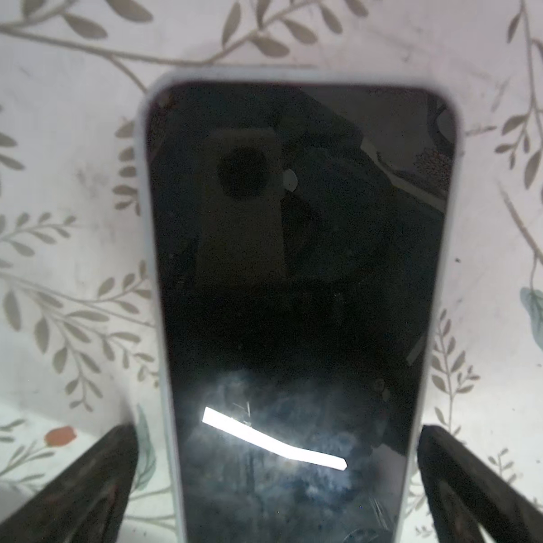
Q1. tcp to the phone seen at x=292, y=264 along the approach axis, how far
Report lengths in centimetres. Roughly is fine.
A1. 1

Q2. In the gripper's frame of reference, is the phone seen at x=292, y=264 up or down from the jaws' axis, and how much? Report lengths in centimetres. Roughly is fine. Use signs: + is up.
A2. 5

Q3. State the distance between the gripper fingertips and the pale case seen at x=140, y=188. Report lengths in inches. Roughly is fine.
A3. 3

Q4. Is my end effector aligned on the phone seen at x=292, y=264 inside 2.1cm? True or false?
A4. false

